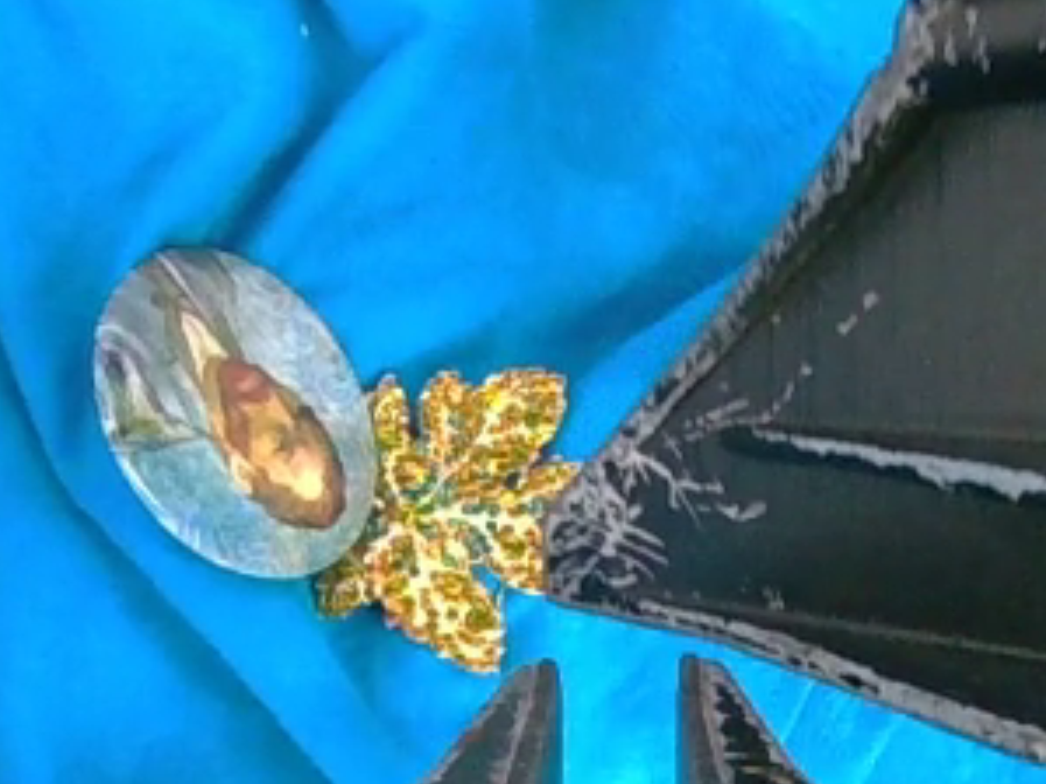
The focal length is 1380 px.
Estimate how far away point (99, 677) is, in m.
0.167
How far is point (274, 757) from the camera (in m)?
0.177
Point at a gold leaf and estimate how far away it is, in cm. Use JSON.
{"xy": [446, 516], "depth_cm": 19.2}
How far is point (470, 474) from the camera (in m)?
0.194
